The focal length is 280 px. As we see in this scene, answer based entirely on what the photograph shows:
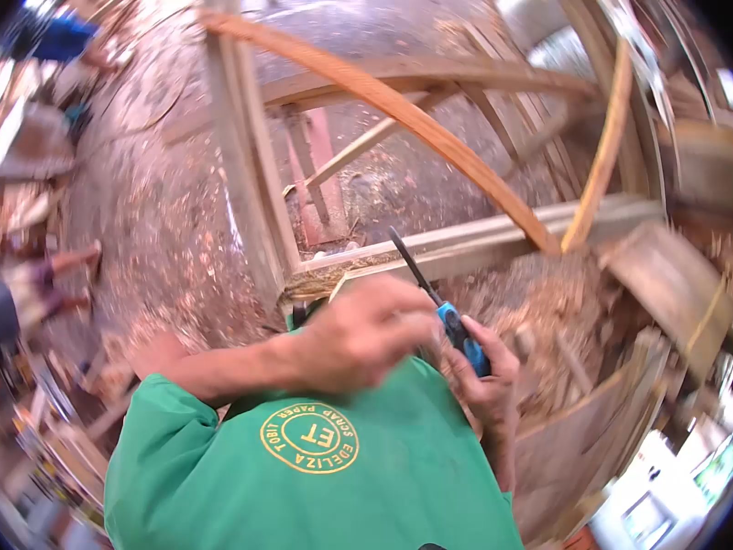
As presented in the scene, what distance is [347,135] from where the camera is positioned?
1229 mm

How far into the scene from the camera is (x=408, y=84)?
0.503 m

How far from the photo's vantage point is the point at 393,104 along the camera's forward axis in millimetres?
314

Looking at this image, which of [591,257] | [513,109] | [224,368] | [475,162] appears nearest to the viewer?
[224,368]

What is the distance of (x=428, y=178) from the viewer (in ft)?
4.193

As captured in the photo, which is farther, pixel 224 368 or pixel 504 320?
pixel 504 320

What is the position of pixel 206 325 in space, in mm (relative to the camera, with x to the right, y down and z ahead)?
(-899, 284, 1389)

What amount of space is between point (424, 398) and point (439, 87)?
59.9cm

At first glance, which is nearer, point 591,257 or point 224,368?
point 224,368

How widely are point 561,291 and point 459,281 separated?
0.745 meters

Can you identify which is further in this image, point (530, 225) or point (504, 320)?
point (504, 320)

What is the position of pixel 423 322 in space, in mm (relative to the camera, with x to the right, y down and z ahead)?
(46, 39, 224)

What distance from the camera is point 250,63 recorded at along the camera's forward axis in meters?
0.352

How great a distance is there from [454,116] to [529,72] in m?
0.886

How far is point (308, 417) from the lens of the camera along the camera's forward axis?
22.4 centimetres

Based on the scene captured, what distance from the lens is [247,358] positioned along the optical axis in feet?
0.860

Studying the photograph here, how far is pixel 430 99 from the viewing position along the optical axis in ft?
1.849

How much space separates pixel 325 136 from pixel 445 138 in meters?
1.033

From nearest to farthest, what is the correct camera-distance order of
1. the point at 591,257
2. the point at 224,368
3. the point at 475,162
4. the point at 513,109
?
the point at 224,368 < the point at 475,162 < the point at 513,109 < the point at 591,257

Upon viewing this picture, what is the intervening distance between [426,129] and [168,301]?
159.8 cm

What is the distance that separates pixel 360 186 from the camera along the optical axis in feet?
4.244

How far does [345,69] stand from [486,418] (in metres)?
0.481

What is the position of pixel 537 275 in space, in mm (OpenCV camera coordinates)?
(1019, 0, 1453)
